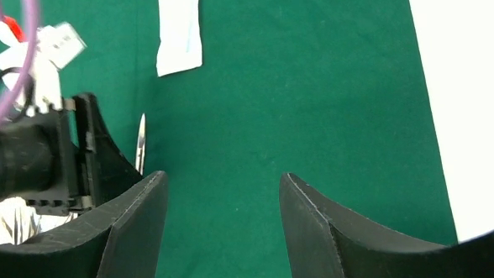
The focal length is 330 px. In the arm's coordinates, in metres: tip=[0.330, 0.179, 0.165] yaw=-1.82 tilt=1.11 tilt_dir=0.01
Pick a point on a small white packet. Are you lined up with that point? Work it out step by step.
Small white packet: at (181, 48)
Spot straight below the gripper: (302, 184)
Error right in the image ~ -0.131 m
Error up in the image ~ 0.152 m
Image right, in the arm's axes = (cos(yaw), sin(yaw)) = (cos(-1.82), sin(-1.82)) = (-0.247, -0.969)
Image up, in the arm's axes = (-sin(yaw), cos(yaw)) = (0.969, -0.247)
Move = error right * image right + error up * image up = -0.131 * (-0.247, -0.969) + 0.152 * (0.969, -0.247) = (0.180, 0.089) m
Goal = tip + move = (0.330, 0.179) + (0.180, 0.089) = (0.510, 0.268) m
Length of the move = sqrt(0.180**2 + 0.089**2) = 0.201 m
Lined up (within 0.02 m)? 0.201 >= 0.02, so no
